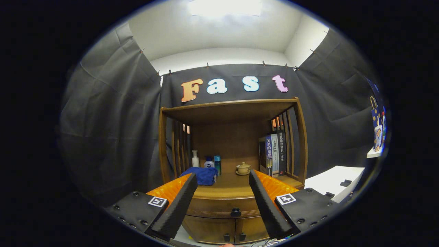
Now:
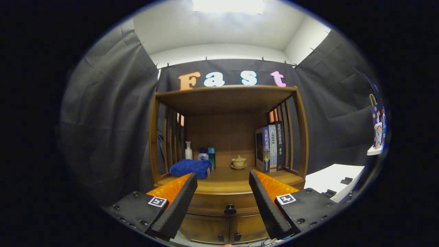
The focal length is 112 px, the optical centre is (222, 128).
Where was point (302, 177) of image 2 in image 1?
[302, 182]
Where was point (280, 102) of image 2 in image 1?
[281, 112]
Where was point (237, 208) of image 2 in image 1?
[242, 211]
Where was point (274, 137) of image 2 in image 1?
[276, 145]
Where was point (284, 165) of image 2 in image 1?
[286, 171]
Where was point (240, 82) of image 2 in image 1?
[242, 88]
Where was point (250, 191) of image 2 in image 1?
[253, 194]
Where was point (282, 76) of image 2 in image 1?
[283, 80]
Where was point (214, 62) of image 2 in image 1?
[215, 68]
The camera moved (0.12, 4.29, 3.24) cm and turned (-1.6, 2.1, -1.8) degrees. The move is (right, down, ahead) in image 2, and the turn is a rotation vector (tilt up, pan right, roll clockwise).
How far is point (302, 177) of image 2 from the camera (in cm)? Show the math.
Same point in image 1: (302, 182)
Lens distortion: too large to triangulate
Depth by eye ≈ 30.7 cm
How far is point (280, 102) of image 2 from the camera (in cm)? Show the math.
Same point in image 1: (281, 112)
Lens distortion: too large to triangulate
Depth by eye ≈ 49.8 cm
